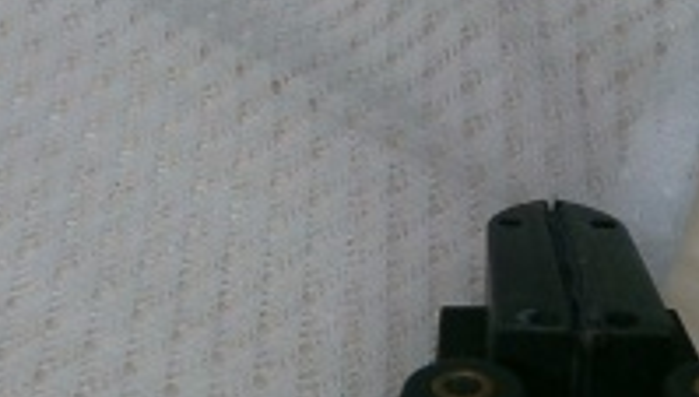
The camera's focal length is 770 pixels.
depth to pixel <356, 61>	15.3 cm
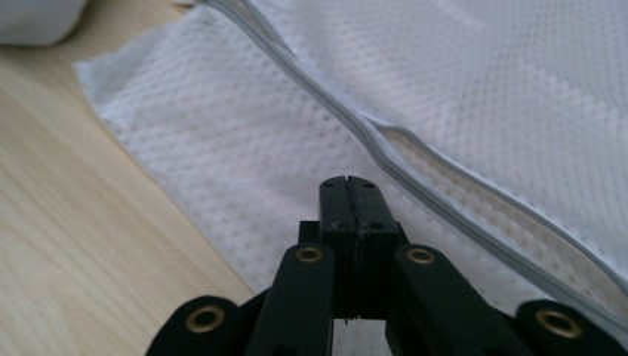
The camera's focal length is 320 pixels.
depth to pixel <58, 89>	15.6 cm
